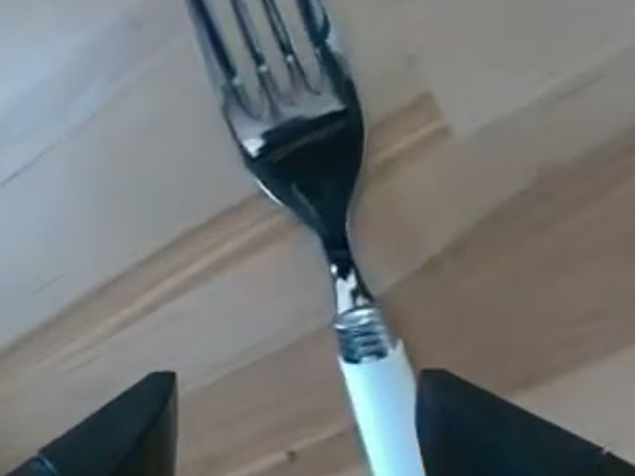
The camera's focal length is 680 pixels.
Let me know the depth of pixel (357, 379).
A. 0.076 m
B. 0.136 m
B
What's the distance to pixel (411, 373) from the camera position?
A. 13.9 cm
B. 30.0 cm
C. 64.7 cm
A
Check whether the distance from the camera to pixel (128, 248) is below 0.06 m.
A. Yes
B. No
B
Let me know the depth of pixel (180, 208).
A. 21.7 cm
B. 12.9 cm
B
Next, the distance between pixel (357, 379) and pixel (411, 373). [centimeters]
1.2 cm
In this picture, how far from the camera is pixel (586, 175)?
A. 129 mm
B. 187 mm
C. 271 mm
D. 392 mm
A
